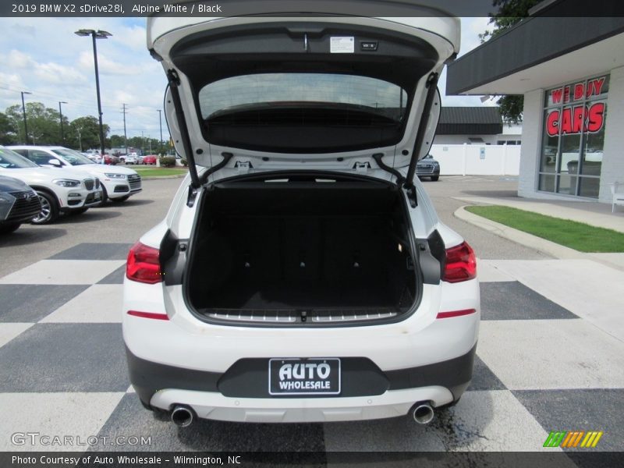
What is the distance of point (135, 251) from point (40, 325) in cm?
242

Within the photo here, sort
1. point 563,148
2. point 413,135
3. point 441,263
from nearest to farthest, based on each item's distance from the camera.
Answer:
point 441,263
point 413,135
point 563,148

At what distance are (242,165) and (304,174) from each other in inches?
15.8

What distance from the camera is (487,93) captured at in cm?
1568

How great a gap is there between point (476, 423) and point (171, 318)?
1.83 m

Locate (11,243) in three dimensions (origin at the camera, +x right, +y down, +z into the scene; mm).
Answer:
(-5012, 163, 7398)

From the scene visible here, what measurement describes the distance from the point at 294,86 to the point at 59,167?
1051 centimetres

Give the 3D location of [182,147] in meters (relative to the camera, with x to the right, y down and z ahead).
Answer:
(-0.82, -0.55, 2.79)

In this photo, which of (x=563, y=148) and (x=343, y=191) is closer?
(x=343, y=191)

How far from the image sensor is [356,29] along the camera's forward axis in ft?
6.31

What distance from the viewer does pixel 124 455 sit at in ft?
7.54

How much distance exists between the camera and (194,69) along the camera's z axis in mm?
2328

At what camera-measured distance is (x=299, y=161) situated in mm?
2922

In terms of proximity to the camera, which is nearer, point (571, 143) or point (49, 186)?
point (49, 186)

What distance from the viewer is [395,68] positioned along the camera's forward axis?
2.38 metres

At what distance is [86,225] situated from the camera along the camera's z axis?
915 centimetres

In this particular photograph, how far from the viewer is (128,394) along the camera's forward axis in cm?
286

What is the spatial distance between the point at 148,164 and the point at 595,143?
47218 millimetres

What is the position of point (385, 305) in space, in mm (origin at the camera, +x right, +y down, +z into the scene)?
(473, 458, 2850)

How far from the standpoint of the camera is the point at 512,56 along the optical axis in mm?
11844

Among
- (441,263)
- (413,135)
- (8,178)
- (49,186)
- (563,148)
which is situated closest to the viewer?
(441,263)

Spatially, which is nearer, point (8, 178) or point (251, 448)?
point (251, 448)

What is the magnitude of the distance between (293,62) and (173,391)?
5.59 ft
